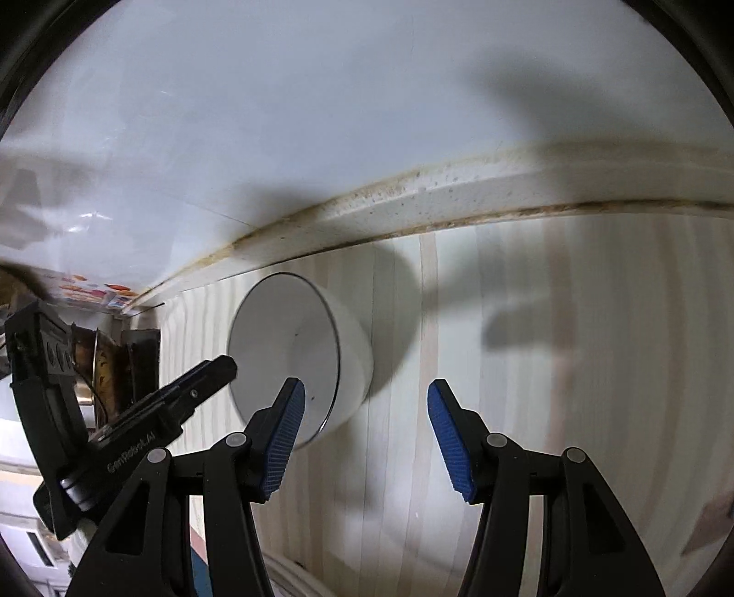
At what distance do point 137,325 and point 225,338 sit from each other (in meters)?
0.651

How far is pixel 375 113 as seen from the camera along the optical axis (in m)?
0.107

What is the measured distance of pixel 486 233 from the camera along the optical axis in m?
0.162

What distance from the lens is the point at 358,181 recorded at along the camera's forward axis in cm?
16.5

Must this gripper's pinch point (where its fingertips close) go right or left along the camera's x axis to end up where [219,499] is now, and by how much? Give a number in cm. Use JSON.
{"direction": "left", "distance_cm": 3.4}

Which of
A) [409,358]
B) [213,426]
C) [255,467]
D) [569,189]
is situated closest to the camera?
[255,467]

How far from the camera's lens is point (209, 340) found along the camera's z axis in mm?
345

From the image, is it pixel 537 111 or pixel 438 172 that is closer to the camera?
pixel 537 111

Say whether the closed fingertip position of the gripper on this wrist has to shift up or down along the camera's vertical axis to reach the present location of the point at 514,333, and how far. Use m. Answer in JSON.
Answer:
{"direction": "up", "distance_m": 0.024}

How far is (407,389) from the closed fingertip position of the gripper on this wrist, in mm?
59

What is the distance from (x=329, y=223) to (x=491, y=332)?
0.131 meters

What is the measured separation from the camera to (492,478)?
0.199 feet

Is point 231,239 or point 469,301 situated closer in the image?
point 469,301

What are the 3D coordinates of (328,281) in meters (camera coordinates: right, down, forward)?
(-0.031, -0.025, 0.229)

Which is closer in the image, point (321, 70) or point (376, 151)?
point (321, 70)

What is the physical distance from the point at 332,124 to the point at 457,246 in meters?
0.106

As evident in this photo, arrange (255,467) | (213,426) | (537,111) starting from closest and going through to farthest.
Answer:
(255,467)
(537,111)
(213,426)

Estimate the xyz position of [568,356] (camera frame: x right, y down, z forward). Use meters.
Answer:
(0.111, 0.024, 0.127)

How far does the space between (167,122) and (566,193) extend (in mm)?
218

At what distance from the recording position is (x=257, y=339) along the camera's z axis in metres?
0.213

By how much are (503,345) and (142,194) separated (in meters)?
0.267

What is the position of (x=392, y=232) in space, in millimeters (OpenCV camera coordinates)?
(19, -58, 201)

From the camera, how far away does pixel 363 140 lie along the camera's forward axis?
12.7cm

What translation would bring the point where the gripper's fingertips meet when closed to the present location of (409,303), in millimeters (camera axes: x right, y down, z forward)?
(28, -42, 58)

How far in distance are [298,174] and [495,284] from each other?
136mm

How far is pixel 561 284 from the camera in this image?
0.133 m

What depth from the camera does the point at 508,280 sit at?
152 mm
